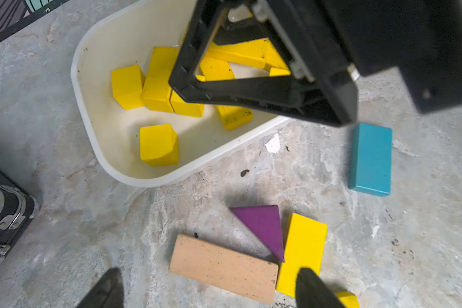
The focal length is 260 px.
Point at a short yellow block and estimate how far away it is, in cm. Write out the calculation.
Pixel: (158, 138)
Edge pixels: (140, 146), (177, 144)
Apparent span = sqrt((177 - 140)^2 + (146 - 144)^2) = 37 px
Physical span: about 3.4 cm
Depth = focal length * physical span / apparent span = 260 * 3.4 / 37 = 23.9 cm
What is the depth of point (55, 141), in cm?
28.5
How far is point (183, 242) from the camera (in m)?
0.227
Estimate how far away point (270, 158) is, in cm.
25.7
